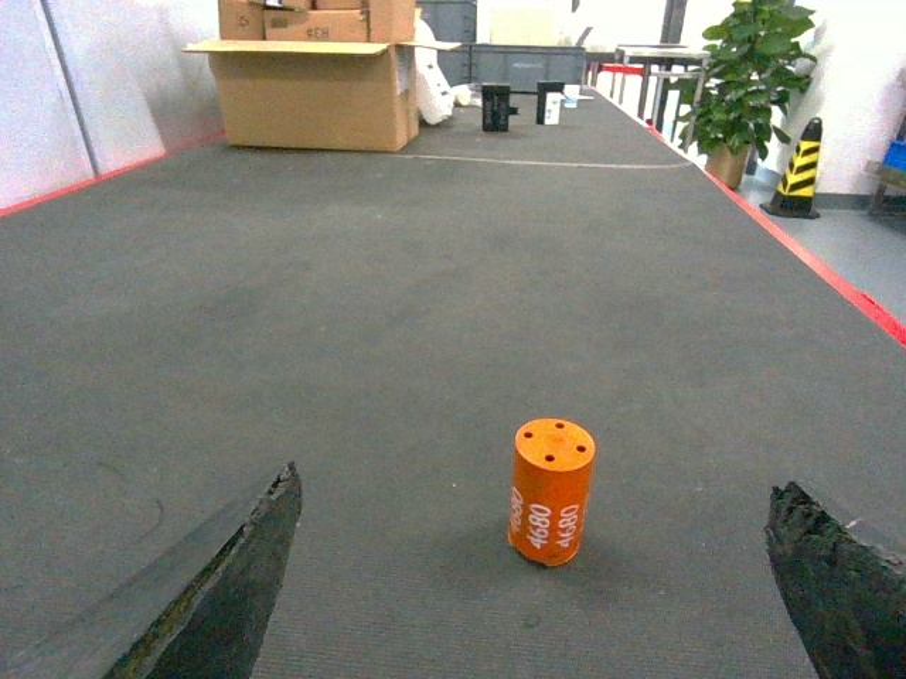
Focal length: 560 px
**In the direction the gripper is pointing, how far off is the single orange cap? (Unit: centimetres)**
Still 15.2 centimetres.

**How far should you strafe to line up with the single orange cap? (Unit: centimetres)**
About 3.7 centimetres to the right, I think.

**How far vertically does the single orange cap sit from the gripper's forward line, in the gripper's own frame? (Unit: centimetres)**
Shift 15.1 centimetres down to line up.

